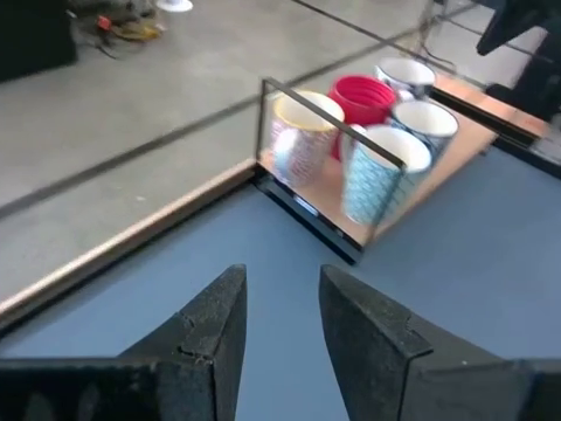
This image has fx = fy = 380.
The range from the camera to the point at (329,192) is 0.54 m.
The point at (32,178) appears at a camera distance of 1.67 m.
Seen from the camera, the point at (409,188) lies at a depth of 0.45 m.
The camera depth at the point at (202,74) is 2.52 m.
